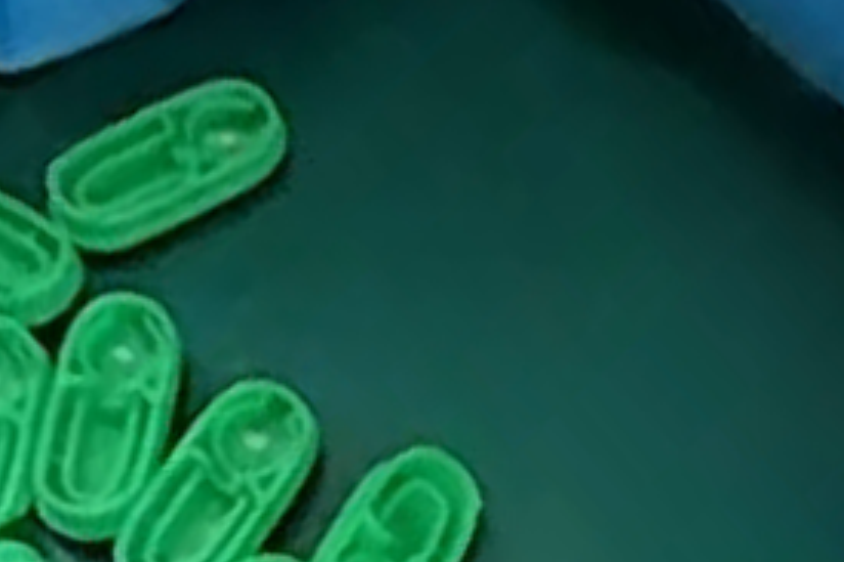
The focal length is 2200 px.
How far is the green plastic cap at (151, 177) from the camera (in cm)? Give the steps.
Endpoints: (53, 219), (278, 106)
Real span ≈ 3.5 cm
Span in the image = √((278 - 53)² + (219 - 106)²) = 252 px
Distance = focal length · real span / span in the image = 2200 · 3.5 / 252 = 30.6 cm
